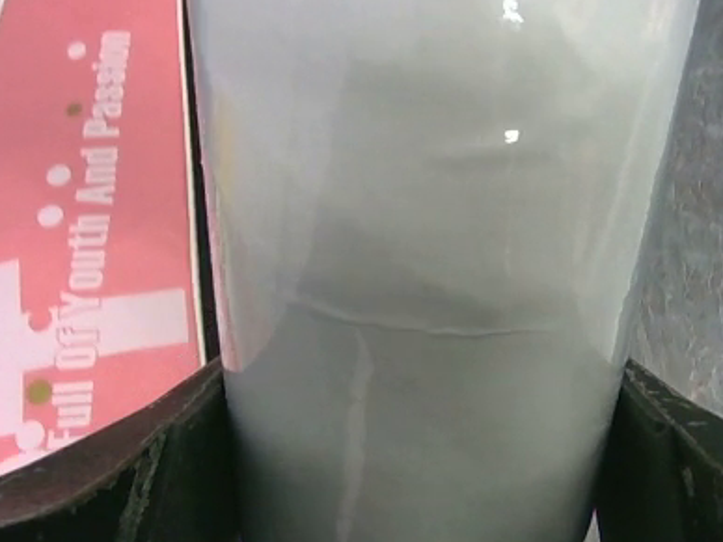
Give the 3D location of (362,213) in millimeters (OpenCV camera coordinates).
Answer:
(0, -6, 76)

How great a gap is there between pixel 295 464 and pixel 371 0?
6.2 centimetres

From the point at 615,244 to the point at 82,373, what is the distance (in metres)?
0.306

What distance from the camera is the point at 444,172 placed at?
2.88 inches

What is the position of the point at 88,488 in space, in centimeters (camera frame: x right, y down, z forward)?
(-2.9, 2.3, 8.1)

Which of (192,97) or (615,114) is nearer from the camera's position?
(615,114)

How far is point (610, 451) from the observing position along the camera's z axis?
0.118m

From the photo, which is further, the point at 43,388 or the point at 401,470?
the point at 43,388

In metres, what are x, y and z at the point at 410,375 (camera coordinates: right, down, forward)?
(0.006, 0.012, 0.085)

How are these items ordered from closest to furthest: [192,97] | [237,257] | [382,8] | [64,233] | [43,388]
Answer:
[382,8] < [237,257] < [43,388] < [64,233] < [192,97]

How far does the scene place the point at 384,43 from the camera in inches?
2.70

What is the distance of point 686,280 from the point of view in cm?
33.4

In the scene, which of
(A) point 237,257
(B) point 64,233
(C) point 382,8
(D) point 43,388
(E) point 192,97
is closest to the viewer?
(C) point 382,8

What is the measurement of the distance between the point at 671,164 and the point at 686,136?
0.019 metres

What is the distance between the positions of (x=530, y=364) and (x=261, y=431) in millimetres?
40

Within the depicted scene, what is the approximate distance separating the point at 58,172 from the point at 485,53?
0.356m

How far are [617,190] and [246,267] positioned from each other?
0.145ft

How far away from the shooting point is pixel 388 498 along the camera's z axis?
9.5 centimetres

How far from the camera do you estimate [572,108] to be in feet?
0.233

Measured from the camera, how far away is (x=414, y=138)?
7.2cm

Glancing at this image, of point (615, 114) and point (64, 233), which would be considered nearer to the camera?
point (615, 114)

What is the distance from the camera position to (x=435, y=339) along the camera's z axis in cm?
8.2

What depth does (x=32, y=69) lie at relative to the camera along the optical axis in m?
0.411
